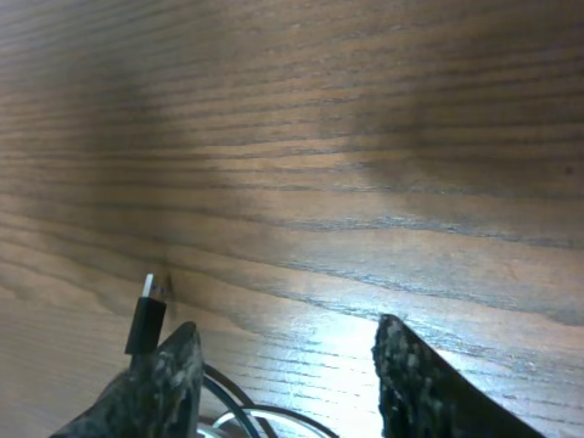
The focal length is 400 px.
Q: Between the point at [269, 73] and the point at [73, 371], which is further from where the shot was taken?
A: point at [73, 371]
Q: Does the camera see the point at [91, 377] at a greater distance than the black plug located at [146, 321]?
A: yes
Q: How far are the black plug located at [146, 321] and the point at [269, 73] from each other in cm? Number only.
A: 12.8
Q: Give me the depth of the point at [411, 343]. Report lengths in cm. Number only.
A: 8.0
